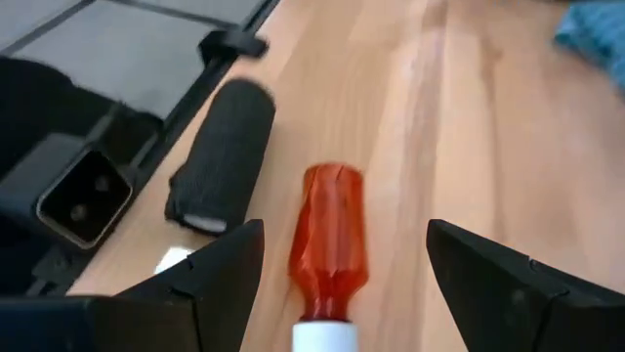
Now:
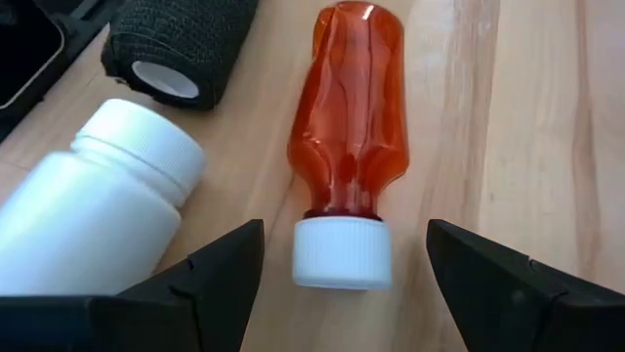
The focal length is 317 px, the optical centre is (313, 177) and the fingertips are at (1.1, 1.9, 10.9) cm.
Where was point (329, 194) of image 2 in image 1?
[315, 305]
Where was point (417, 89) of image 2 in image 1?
[377, 209]
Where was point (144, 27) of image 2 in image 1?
[194, 194]
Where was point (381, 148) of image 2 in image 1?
[348, 271]
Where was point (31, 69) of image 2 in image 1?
[111, 214]
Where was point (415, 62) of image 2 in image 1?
[375, 190]
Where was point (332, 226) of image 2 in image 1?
[318, 328]
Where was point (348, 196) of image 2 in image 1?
[327, 306]
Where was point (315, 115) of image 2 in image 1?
[304, 252]
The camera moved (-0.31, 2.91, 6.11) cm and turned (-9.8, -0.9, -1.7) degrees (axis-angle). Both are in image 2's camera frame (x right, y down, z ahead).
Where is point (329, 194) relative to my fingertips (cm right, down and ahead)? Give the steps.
In image 1: (315, 305)
Lens distortion: small
Without the rotation = (315, 305) rotated by (9.8, 0.9, 1.7) degrees = (317, 246)
Shift in y = 246 - 194 = 52 px
Pixels from centre = 246 - 177 = 69 px
Depth = (focal length × move down - pixels from centre × move ahead) / shift = (317 × 2.91 - 69 × 6.11) / 52 = (922.47 - 421.59) / 52 = 500.88 / 52 = 9.6 cm
Right of the camera = (x - centre x) × depth / focal length = (329 - 313) × 9.6 / 317 = 0.5 cm
Down from the camera = (y - centre y) × depth / focal length = (194 - 177) × 9.6 / 317 = 0.5 cm
Offset = (right, down, depth) - fingertips = (0.5, 0.5, 9.6) - (1.1, 1.9, 10.9) = (-0.6, -1.4, -1.3) cm
Between the fingers? maybe
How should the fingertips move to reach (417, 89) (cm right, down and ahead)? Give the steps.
In image 1: (377, 209)
Lens distortion: small
Without the rotation = (377, 209) rotated by (9.8, 0.9, 1.7) degrees = (382, 157)
Shift in y = 157 - 89 = 68 px
Pixels from centre = 157 - 177 = -20 px
Depth = (focal length × move down - pixels from centre × move ahead) / shift = (317 × 2.91 - (-20) × 6.11) / 68 = (922.47 - (-122.2)) / 68 = 1044.67 / 68 = 15.4 cm
Right of the camera = (x - centre x) × depth / focal length = (417 - 313) × 15.4 / 317 = 5.1 cm
Down from the camera = (y - centre y) × depth / focal length = (89 - 177) × 15.4 / 317 = -4.3 cm
Offset = (right, down, depth) - fingertips = (5.1, -4.3, 15.4) - (1.1, 1.9, 10.9) = (4.0, -6.2, 4.5) cm
Between the fingers? no
